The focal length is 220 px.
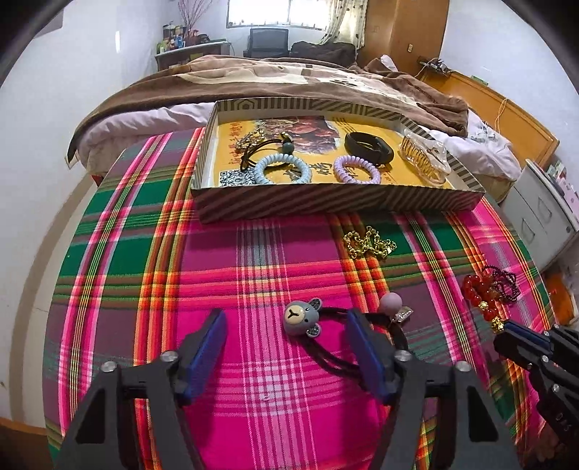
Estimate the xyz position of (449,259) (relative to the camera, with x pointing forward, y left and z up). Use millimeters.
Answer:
(165, -150, -6)

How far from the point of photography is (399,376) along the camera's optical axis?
2.57 inches

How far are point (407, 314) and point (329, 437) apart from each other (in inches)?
3.56

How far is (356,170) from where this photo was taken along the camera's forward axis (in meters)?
0.220

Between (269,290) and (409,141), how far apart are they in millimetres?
258

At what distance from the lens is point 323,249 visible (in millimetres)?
159

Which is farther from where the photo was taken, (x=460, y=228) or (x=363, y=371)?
(x=460, y=228)

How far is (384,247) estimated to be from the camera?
16.3 cm

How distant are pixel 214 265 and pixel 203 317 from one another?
3.7 centimetres

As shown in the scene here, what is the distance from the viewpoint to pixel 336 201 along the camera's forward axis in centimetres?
16.8

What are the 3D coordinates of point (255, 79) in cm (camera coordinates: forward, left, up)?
(66.7, 12.4, 67.6)

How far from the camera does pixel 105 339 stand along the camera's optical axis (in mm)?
103

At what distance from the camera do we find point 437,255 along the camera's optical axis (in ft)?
0.544

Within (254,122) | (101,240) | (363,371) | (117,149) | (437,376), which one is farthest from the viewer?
(117,149)

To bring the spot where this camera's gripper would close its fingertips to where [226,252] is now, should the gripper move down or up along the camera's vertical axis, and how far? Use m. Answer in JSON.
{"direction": "up", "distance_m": 0.035}

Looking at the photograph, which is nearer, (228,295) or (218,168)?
(228,295)

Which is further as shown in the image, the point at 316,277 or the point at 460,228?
the point at 460,228

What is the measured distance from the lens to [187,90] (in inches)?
20.56

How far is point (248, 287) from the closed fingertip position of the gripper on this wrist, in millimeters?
28

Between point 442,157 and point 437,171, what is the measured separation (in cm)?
3.7

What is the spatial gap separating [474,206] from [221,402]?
1.087 ft

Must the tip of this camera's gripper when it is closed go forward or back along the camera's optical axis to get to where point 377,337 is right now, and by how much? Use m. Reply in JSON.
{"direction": "back", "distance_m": 0.043}

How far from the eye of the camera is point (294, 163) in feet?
0.673

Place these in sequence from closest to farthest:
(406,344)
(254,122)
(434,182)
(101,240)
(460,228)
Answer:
(406,344) → (101,240) → (460,228) → (434,182) → (254,122)

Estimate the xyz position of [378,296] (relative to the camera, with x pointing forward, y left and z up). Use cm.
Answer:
(14.0, -6.2, -2.9)

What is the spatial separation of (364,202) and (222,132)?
0.212m

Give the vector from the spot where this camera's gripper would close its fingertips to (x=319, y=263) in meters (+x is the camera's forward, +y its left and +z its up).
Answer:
(0.022, -0.022, 0.027)
